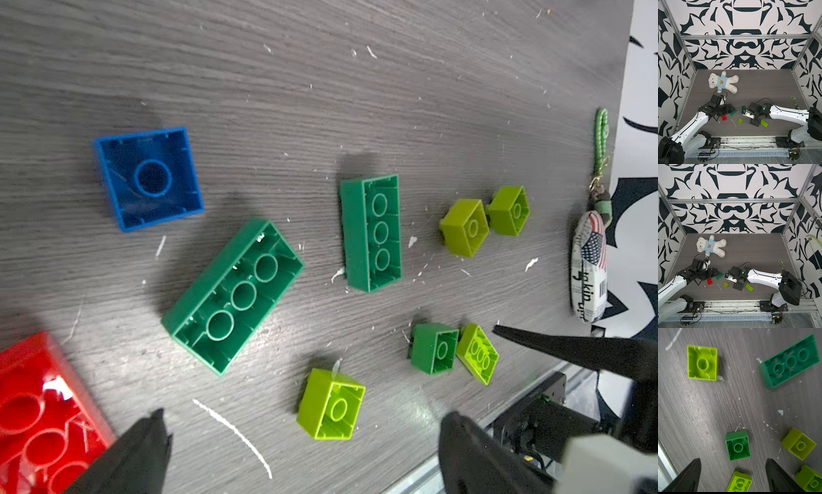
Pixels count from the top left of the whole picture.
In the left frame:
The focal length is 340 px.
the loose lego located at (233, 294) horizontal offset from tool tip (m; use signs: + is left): +0.029
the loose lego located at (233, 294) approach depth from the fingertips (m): 0.071
